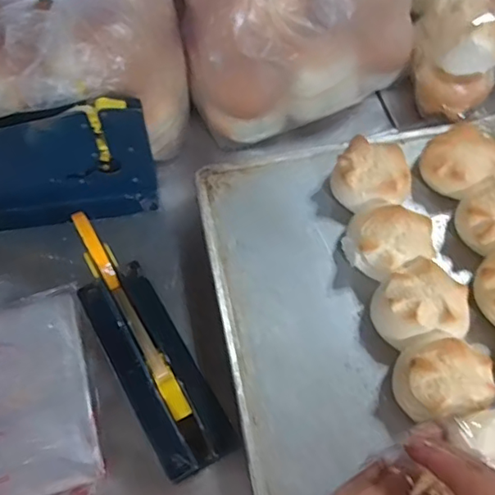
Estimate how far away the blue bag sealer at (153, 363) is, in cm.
48.4
